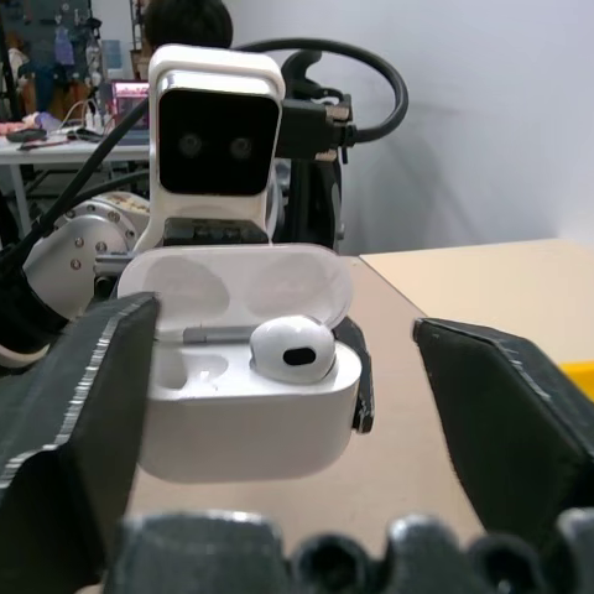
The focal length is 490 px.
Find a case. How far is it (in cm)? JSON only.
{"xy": [220, 421], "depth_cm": 10.4}
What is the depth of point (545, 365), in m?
0.07
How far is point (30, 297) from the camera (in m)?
0.26
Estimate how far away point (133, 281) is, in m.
0.13
